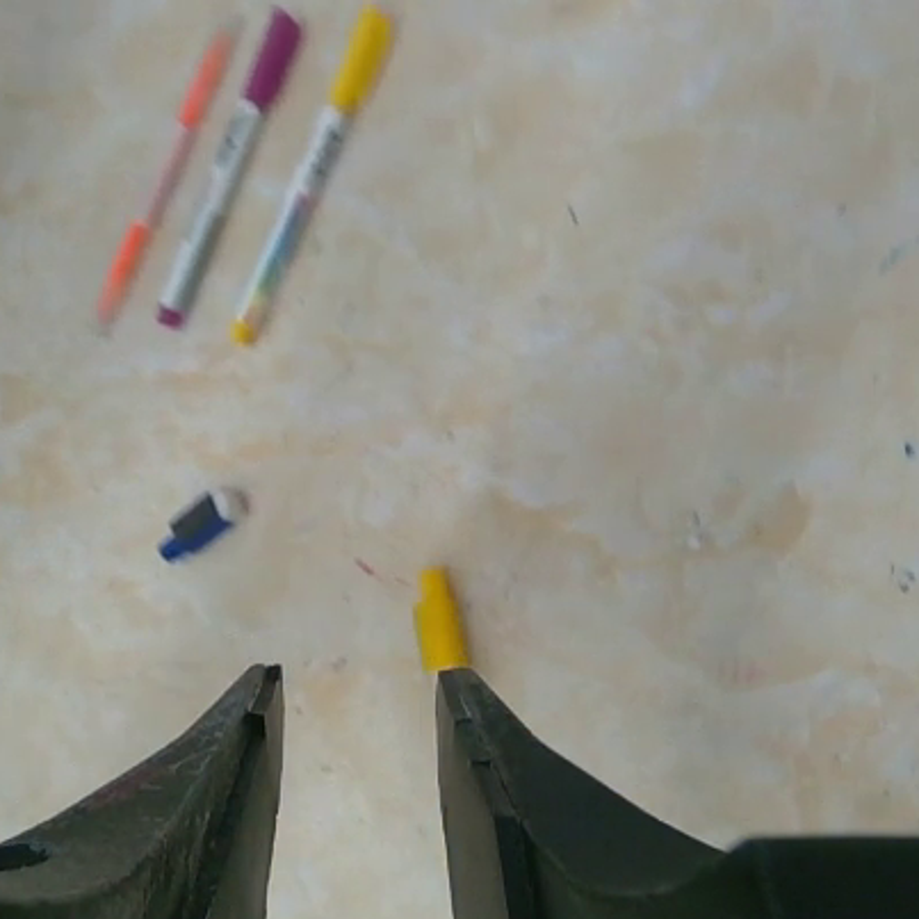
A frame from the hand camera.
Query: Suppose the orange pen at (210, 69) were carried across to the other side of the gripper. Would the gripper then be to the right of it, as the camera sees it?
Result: no
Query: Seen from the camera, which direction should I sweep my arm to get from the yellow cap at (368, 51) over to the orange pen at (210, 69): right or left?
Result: left
